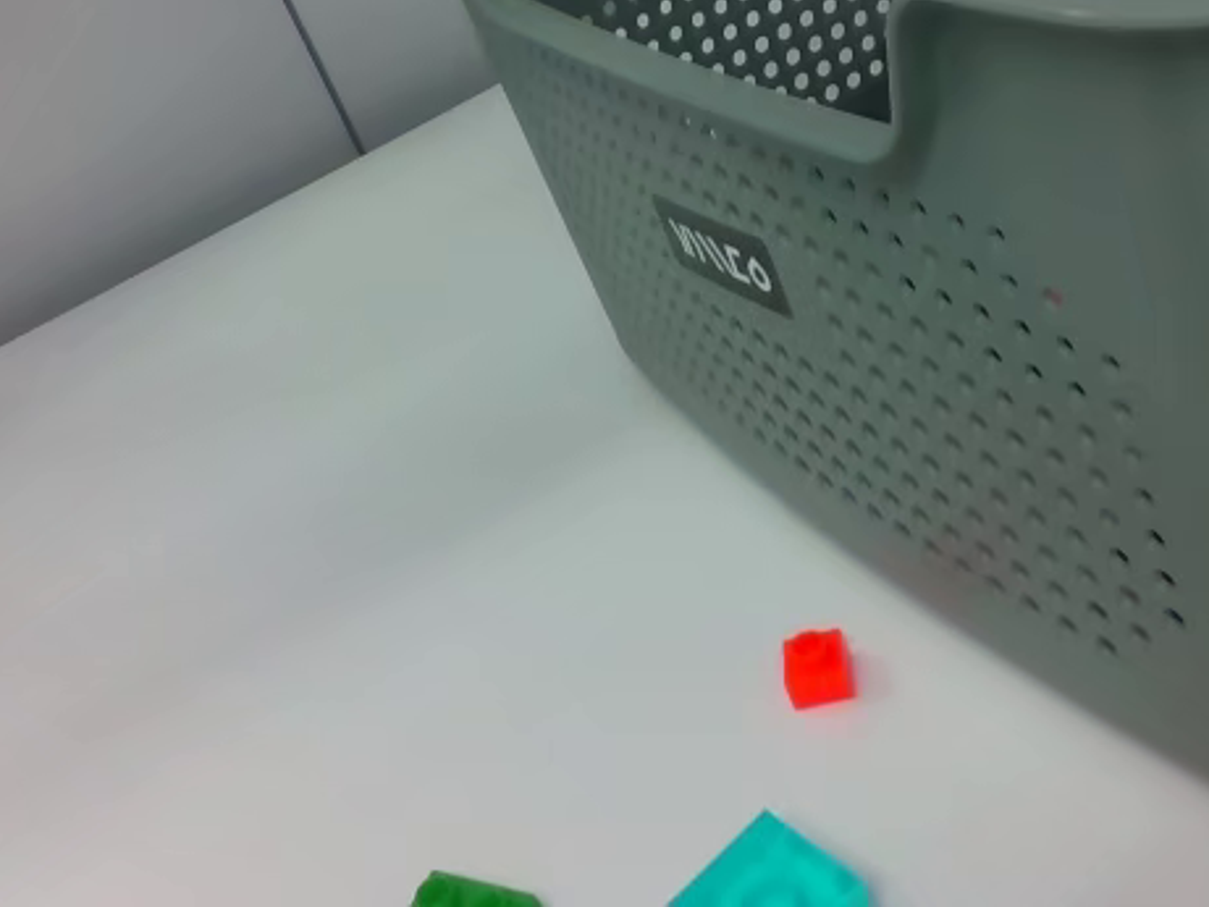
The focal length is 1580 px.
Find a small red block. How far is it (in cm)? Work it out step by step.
Location: (816, 656)
Edges: (812, 631), (822, 704)
Size in the image = √((822 − 812)² + (704 − 631)²) = 74 px
Actual size ≈ 1.7 cm
Depth = focal length × actual size ÷ size in the image = 1580 × 1.7 ÷ 74 = 36.3 cm
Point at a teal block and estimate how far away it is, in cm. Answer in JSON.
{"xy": [769, 866], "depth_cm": 34.7}
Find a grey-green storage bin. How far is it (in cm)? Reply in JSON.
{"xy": [1068, 302], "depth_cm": 26.7}
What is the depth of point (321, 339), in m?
0.638
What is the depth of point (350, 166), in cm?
77.7
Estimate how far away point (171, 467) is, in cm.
59.6
